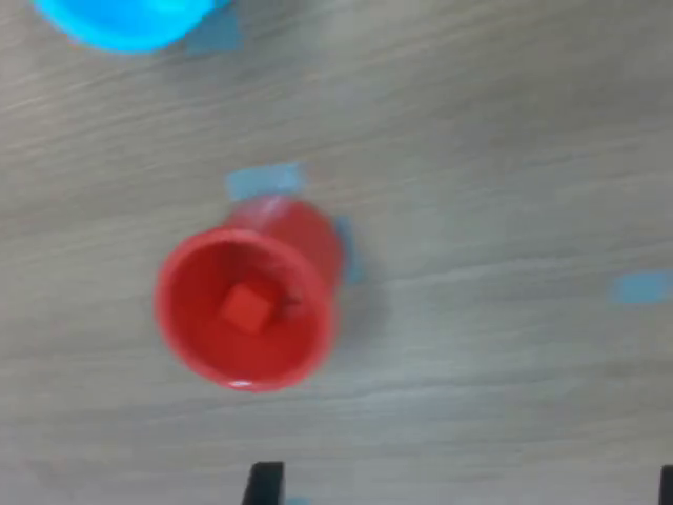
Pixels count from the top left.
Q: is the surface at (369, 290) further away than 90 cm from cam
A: no
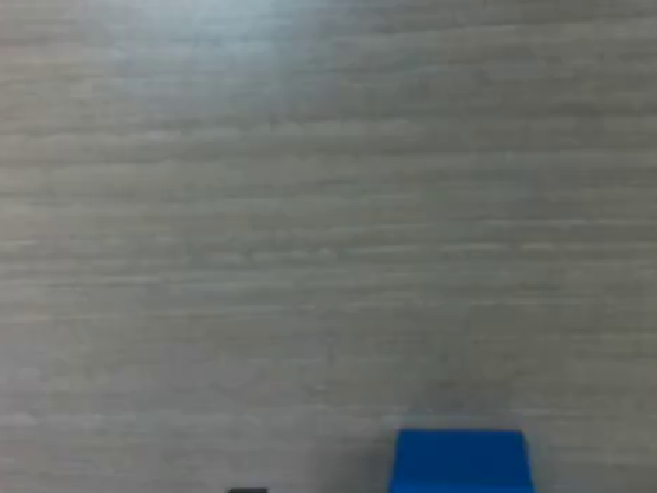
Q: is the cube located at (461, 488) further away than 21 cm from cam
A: no
